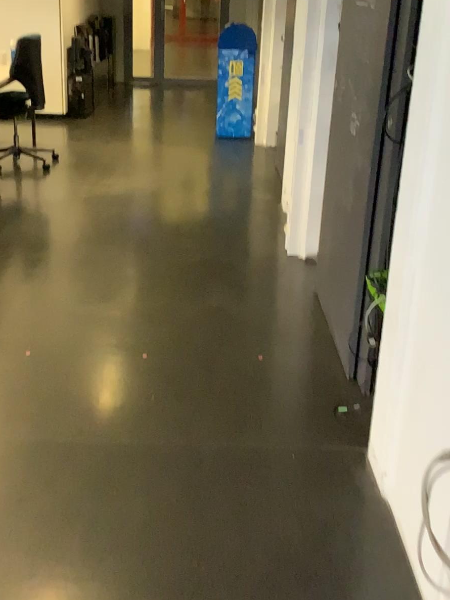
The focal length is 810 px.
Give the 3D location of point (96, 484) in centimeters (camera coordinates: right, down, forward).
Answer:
(-41, 59, 259)

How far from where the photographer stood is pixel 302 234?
4.72 meters

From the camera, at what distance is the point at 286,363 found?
348cm

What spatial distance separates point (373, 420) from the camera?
270cm

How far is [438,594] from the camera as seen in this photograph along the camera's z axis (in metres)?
1.73

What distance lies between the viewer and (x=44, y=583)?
2.16 metres

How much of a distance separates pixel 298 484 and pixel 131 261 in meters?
2.22

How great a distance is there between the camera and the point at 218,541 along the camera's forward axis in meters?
2.37

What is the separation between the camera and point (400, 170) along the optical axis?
2.62m

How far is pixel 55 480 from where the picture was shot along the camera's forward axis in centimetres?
259

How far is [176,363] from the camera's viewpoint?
3429 millimetres

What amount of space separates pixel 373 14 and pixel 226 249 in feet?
6.87

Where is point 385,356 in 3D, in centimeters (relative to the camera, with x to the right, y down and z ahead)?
(51, 18, 263)

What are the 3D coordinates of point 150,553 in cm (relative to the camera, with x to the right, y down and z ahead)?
(-21, 71, 230)
